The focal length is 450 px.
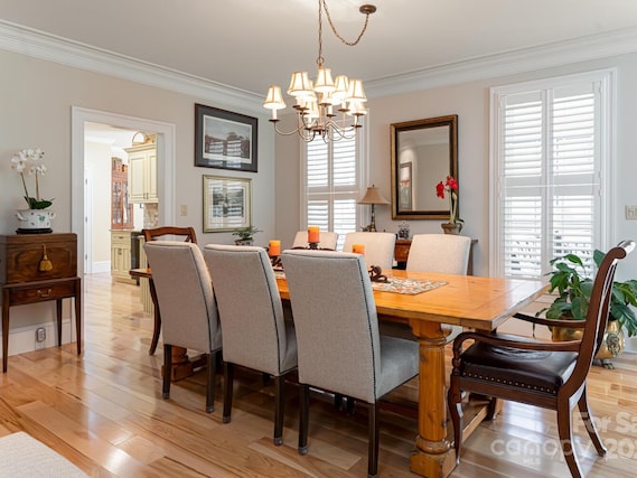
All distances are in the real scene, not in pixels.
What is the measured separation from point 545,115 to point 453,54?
98cm

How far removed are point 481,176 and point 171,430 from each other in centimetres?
341

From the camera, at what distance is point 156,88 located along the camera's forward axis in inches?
180

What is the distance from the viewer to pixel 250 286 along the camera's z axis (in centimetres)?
224

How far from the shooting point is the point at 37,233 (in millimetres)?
3595

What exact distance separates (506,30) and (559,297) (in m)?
2.18

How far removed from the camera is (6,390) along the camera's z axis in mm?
2969

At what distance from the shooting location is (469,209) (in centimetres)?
437

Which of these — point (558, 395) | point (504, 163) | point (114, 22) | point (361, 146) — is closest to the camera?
point (558, 395)

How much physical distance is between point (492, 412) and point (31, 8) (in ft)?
13.1

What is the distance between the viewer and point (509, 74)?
4.11 meters

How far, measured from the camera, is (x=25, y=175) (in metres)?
3.73

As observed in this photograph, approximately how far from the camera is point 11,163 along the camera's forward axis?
11.9 ft

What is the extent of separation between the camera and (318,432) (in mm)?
2352

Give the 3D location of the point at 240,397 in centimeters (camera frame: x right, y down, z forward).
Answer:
(-49, 99, 282)

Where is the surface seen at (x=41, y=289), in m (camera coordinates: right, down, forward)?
(-2.14, 0.39, 3.54)

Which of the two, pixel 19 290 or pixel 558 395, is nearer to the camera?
pixel 558 395

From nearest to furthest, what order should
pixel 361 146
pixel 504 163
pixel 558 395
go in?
pixel 558 395 < pixel 504 163 < pixel 361 146

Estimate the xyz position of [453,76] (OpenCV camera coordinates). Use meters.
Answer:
(1.33, -1.59, 4.38)

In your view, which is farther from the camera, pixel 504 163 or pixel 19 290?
pixel 504 163

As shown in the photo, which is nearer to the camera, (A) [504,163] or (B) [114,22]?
(B) [114,22]

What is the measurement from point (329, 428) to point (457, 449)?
0.68m

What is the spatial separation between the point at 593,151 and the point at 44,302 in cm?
480
